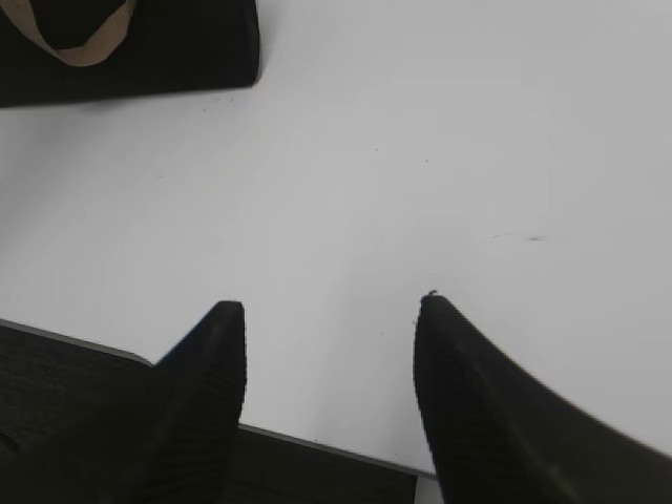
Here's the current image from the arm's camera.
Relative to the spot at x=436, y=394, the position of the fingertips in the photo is higher.
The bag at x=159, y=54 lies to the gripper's left.
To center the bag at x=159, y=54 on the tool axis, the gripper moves 0.115 m to the left and 0.038 m up.
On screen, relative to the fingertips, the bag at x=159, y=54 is higher.
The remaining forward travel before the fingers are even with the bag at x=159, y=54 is 0.281 m.
